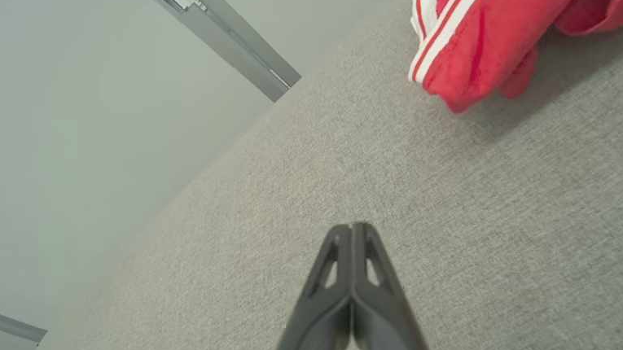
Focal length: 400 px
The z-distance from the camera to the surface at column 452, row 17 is 18 cm.
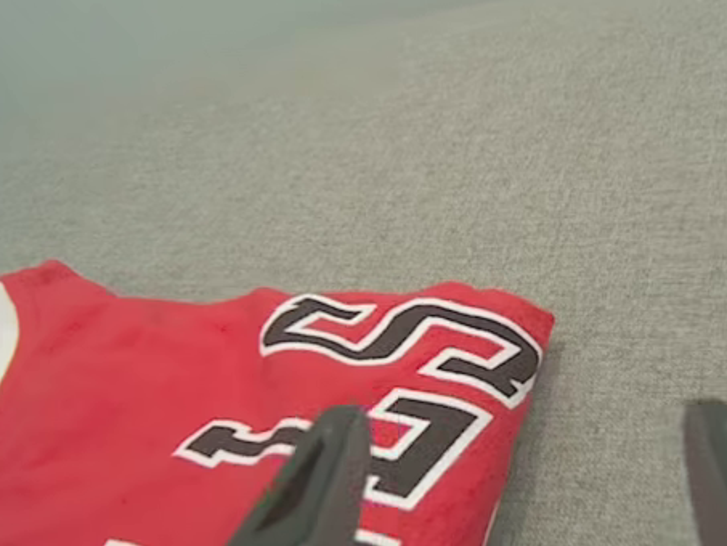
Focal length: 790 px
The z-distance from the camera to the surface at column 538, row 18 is 36 cm.
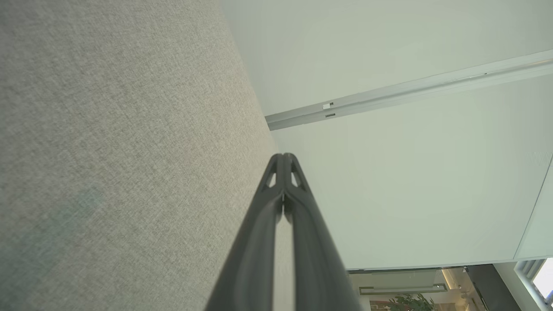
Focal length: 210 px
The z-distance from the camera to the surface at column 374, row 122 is 69 cm.
